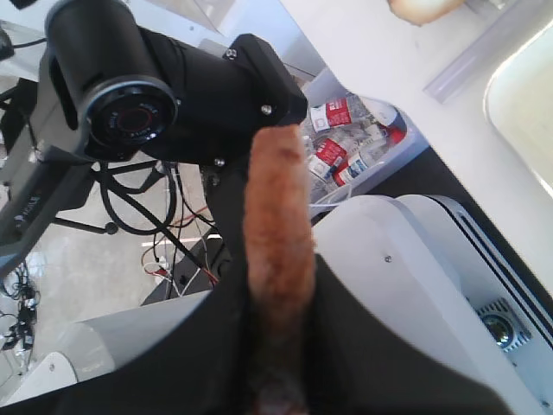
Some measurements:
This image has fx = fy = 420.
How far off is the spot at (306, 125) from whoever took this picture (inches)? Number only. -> 44.6
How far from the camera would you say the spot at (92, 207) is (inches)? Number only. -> 104.5
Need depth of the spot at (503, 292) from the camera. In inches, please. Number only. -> 25.4
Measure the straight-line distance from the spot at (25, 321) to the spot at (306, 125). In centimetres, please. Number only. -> 313.0
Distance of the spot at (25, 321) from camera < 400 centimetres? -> yes
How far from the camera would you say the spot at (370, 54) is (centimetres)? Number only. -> 32.6
